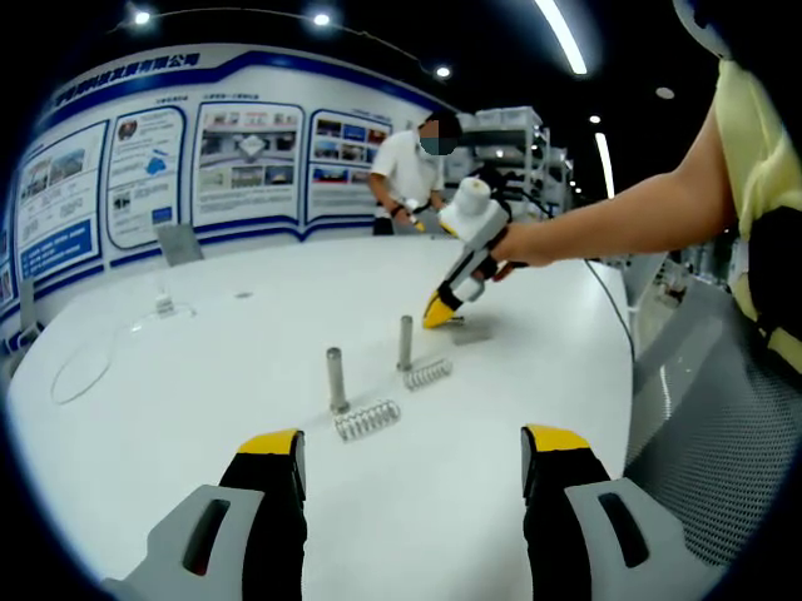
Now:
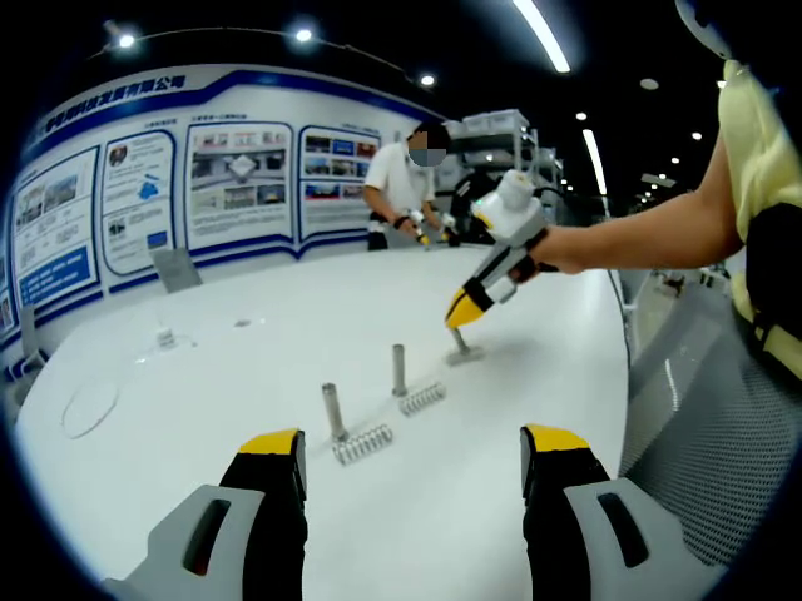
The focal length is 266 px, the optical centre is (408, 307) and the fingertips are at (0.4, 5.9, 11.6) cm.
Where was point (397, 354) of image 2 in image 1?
[405, 327]
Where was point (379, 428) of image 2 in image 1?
[383, 404]
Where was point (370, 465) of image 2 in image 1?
[373, 445]
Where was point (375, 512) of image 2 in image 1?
[377, 493]
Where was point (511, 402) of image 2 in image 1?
[514, 386]
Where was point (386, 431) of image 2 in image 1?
[391, 407]
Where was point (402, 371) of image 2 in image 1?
[409, 344]
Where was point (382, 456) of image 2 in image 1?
[385, 435]
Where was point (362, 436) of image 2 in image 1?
[366, 411]
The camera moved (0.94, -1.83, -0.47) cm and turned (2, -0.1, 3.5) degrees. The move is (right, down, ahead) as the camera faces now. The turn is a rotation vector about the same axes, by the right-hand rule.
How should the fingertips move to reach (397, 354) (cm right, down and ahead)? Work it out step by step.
Same point in image 1: (405, 327)
Lens distortion: small
Corrected for the turn = (405, 327) rotated by (-2, 0.1, -3.5) degrees = (407, 336)
Parallax in y = 336 - 354 = -18 px
Pixels from centre = 336 - 307 = 29 px
Depth = (focal length * move down - pixels from centre * move ahead) / parallax = (266 * (-1.83) - 29 * (-0.47)) / (-18) = (-486.78 - (-13.63)) / (-18) = -473.15 / (-18) = 26.3 cm
Right of the camera ~ -1.0 cm
Down from the camera ~ 4.8 cm
From the fingertips = (right, down, depth) - fingertips = (-1.0, 4.8, 26.3) - (0.4, 5.9, 11.6) = (-1.4, -1.1, 14.7) cm
Between the fingers? no
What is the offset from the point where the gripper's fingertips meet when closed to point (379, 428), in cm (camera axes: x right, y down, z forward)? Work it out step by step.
Same point in image 1: (383, 404)
Lens distortion: too large to triangulate
Depth ~ 21.6 cm
Right of the camera ~ -2.6 cm
Down from the camera ~ 10.7 cm
From the fingertips = (right, down, depth) - fingertips = (-2.6, 10.7, 21.6) - (0.4, 5.9, 11.6) = (-3.0, 4.8, 10.0) cm
Between the fingers? no
